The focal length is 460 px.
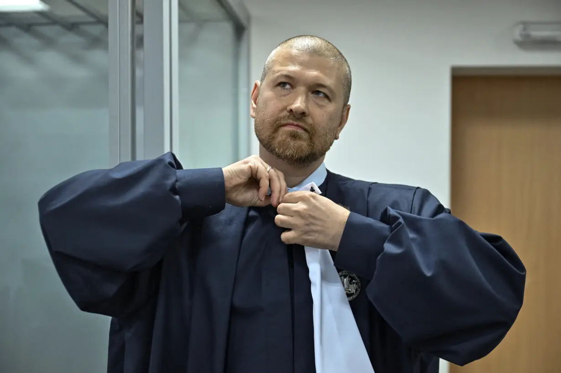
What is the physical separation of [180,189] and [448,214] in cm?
51

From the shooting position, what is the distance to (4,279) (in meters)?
1.09

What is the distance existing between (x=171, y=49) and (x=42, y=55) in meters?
0.43

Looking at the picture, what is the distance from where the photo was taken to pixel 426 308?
0.80 meters

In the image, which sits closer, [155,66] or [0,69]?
[0,69]

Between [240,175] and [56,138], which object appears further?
[56,138]

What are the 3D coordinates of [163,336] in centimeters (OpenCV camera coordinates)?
(-23, 30, 90)

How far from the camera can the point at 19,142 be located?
113 cm

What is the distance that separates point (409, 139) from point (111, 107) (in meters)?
1.56

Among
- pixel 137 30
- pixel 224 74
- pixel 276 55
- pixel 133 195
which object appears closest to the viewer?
pixel 133 195

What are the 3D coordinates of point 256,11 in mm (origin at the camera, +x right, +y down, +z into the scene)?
(-130, -931, 2447)

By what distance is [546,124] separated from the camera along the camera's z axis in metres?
2.53

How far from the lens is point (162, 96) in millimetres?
1446

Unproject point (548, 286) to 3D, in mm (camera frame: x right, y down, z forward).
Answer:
(1465, 548, 2520)

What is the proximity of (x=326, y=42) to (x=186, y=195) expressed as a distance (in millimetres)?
494

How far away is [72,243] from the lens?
0.81 m

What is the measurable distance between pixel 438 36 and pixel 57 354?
220 centimetres

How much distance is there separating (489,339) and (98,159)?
1100mm

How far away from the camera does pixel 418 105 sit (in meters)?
2.38

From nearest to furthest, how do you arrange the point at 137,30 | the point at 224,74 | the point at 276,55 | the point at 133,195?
the point at 133,195 < the point at 276,55 < the point at 137,30 < the point at 224,74

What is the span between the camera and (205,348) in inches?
35.6

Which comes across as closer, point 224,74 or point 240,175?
point 240,175

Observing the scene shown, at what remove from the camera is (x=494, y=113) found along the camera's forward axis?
8.41 ft
